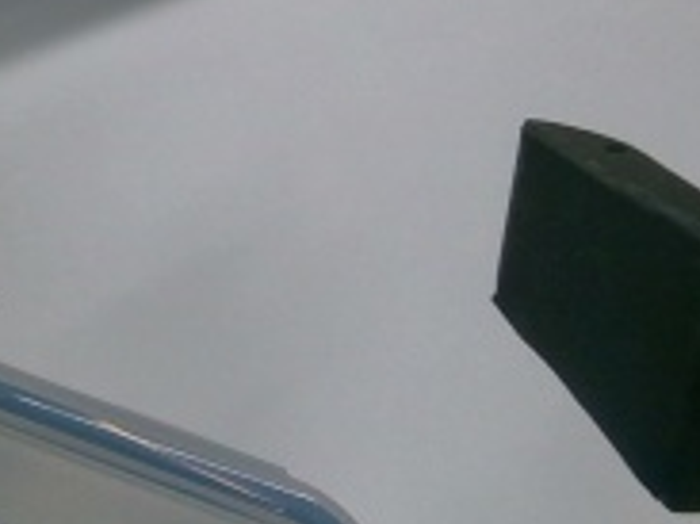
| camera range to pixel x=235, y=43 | 24 centimetres. |
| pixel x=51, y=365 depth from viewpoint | 18 centimetres. |
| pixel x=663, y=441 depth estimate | 9 centimetres. |
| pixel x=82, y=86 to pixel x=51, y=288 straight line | 6 centimetres. |
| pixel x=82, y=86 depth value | 22 centimetres. |
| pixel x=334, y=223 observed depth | 22 centimetres. |
